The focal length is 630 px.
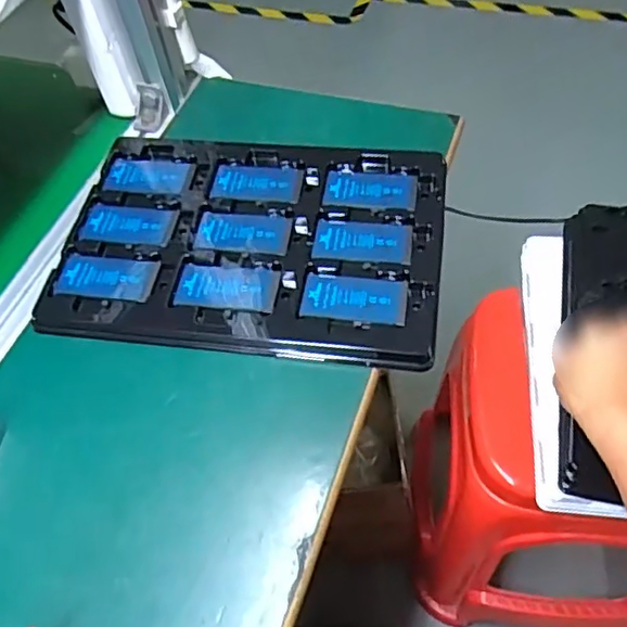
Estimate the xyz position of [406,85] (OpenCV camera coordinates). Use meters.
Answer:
(0.310, -0.763, 2.120)

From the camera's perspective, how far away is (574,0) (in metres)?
2.056

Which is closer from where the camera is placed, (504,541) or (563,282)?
(563,282)

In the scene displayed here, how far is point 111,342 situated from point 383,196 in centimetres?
27.0

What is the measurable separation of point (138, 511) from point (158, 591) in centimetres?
5.7

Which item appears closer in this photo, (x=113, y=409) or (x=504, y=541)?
(x=113, y=409)

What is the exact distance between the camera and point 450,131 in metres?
0.631

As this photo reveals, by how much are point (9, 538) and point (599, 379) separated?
471 mm

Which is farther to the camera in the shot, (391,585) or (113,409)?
(391,585)

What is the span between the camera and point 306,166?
0.603m

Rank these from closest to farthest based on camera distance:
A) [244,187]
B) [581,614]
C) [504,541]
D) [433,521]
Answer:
[244,187], [504,541], [581,614], [433,521]

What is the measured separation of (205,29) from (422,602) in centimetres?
167.1

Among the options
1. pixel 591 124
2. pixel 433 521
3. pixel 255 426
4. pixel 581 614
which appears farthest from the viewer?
pixel 591 124

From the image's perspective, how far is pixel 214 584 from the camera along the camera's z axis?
0.416 m

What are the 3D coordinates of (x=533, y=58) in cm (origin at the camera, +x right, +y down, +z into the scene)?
(69.6, -81.0, 201.1)

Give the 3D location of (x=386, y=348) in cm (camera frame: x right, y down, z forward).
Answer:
(5.7, 2.8, 49.8)

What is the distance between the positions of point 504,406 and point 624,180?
61.99 inches

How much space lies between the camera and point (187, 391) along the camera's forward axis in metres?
0.493

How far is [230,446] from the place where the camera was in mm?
468

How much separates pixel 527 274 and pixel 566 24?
1544mm

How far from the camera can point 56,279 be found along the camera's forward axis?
0.548 meters

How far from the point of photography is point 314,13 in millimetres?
2003

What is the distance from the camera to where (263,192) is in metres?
0.592
